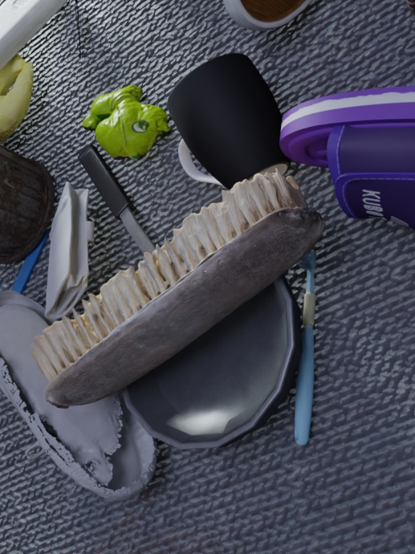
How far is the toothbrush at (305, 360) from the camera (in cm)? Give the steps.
Opposite edges: (312, 251), (302, 445)
True span parallel to the image plane ≈ 15.5 cm
Span in the image = √((312 - 302)² + (445 - 251)²) = 194 px
Focal length ≈ 740 px
Depth = focal length × true span / span in the image = 740 × 15.5 / 194 = 59.1 cm
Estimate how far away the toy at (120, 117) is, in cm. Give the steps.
Opposite edges: (100, 94), (150, 149)
True span parallel to the image plane ≈ 7.4 cm
Span in the image = √((150 - 100)² + (149 - 94)²) = 74 px
Depth = focal length × true span / span in the image = 740 × 7.4 / 74 = 74.0 cm
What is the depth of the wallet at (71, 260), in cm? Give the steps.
Opposite edges: (69, 182), (61, 317)
True span parallel to the image plane ≈ 13.1 cm
Span in the image = √((69 - 61)² + (317 - 182)²) = 135 px
Depth = focal length × true span / span in the image = 740 × 13.1 / 135 = 71.8 cm
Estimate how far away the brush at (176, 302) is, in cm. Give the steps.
Opposite edges: (45, 391), (304, 199)
True span parallel to the image plane ≈ 25.1 cm
Span in the image = √((304 - 45)² + (391 - 199)²) = 322 px
Depth = focal length × true span / span in the image = 740 × 25.1 / 322 = 57.7 cm
